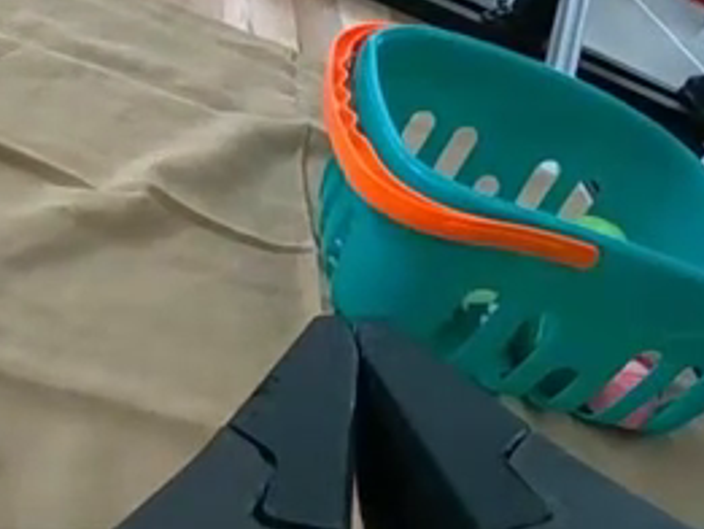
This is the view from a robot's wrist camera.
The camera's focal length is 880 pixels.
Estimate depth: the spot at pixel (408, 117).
Approximately 44.7 cm
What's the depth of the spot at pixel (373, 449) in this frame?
Approximately 8.9 cm
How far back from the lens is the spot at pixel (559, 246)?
Approximately 31.5 cm
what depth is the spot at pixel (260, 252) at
Approximately 39.4 cm
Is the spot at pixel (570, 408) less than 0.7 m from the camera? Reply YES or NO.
YES
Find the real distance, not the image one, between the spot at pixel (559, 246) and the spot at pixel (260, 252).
Approximately 13.9 cm
